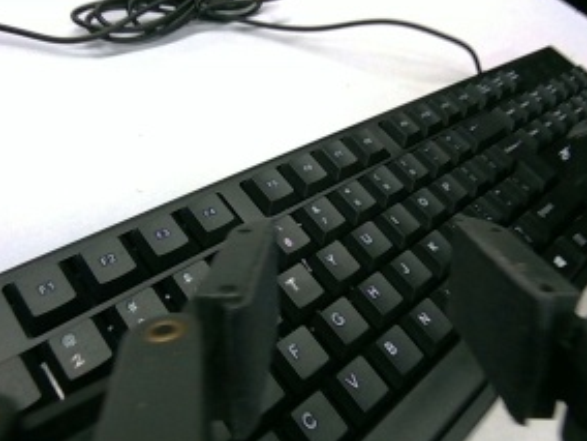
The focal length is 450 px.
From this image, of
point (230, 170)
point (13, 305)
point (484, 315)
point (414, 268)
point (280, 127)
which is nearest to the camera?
point (484, 315)

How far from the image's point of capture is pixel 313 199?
184 mm

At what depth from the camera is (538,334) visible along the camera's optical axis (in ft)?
0.222

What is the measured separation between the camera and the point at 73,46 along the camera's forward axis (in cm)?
24.1

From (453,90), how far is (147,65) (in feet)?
0.566

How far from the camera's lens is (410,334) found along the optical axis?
0.160 metres

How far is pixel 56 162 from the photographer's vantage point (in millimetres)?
194

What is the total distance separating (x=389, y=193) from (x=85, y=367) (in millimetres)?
130

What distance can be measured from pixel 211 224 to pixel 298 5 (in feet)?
0.729

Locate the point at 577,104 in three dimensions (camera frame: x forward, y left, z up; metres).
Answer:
(0.286, -0.191, 0.078)

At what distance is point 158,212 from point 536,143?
0.208m

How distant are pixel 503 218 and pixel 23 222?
20.2 cm

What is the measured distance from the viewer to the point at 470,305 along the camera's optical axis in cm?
9.1

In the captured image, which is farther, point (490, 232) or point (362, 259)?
point (362, 259)

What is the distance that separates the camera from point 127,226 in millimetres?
158

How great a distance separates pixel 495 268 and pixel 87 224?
15.3cm

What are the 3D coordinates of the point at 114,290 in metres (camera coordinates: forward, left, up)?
(0.146, 0.056, -0.022)

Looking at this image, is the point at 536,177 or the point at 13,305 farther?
the point at 536,177

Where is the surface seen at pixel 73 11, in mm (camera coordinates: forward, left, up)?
(242, 114, 109)

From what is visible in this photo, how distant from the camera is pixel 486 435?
0.160 meters

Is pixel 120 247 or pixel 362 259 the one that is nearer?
pixel 120 247

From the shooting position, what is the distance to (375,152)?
0.208m

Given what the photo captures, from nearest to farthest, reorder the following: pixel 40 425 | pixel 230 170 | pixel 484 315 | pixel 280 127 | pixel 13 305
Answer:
pixel 40 425
pixel 484 315
pixel 13 305
pixel 230 170
pixel 280 127
